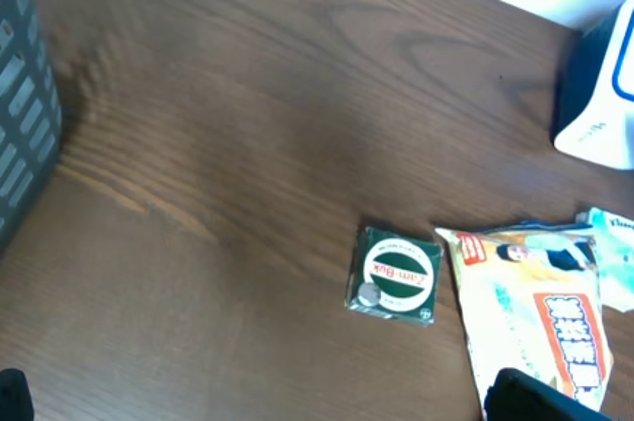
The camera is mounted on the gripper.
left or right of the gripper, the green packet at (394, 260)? To grasp the green packet at (394, 260), the jaws have to slide right.
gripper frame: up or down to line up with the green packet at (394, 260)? In the gripper frame, pointing straight at the green packet at (394, 260) requires the gripper to move down.
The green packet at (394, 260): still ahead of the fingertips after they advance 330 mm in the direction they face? no
